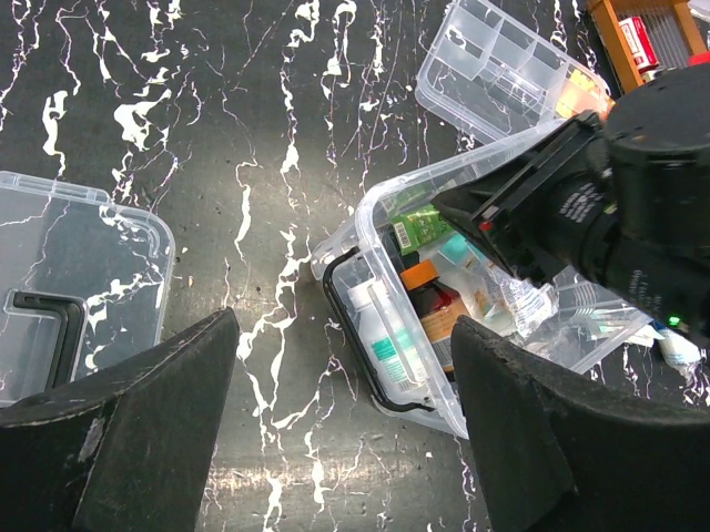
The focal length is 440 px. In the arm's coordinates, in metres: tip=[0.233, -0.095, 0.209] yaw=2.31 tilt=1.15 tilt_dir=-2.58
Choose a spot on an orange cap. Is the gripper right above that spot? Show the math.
Orange cap: at (417, 276)
Spot straight below the gripper: (250, 353)
Error right in the picture ≈ 0.125 m
Error up in the picture ≈ 0.062 m
Picture right, in the arm's axes = (cos(yaw), sin(yaw)) = (cos(2.31), sin(2.31)) = (-0.674, 0.739)
Picture up, in the arm's axes = (-sin(yaw), cos(yaw)) = (-0.739, -0.674)
Move = error right · picture right + error up · picture up = 0.125 · (-0.674, 0.739) + 0.062 · (-0.739, -0.674) = (-0.130, 0.051) m
Target = tip + move = (0.233, -0.095) + (-0.130, 0.051) = (0.103, -0.044) m
Distance to move = √((-0.130)² + 0.051²) = 0.140 m
Lined up (within 0.02 m)? 0.140 ≥ 0.02, so no
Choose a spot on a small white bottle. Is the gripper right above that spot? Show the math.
Small white bottle: at (403, 377)
Spot straight below the gripper: (250, 353)
Error right in the picture ≈ 0.106 m
Error up in the picture ≈ -0.018 m
Picture right, in the arm's axes = (cos(yaw), sin(yaw)) = (cos(2.31), sin(2.31)) = (-0.674, 0.739)
Picture up, in the arm's axes = (-sin(yaw), cos(yaw)) = (-0.739, -0.674)
Move = error right · picture right + error up · picture up = 0.106 · (-0.674, 0.739) + (-0.018) · (-0.739, -0.674) = (-0.058, 0.090) m
Target = tip + move = (0.233, -0.095) + (-0.058, 0.090) = (0.175, -0.005) m
Distance to move = √((-0.058)² + 0.090²) = 0.107 m
Lined up (within 0.02 m)? 0.107 ≥ 0.02, so no
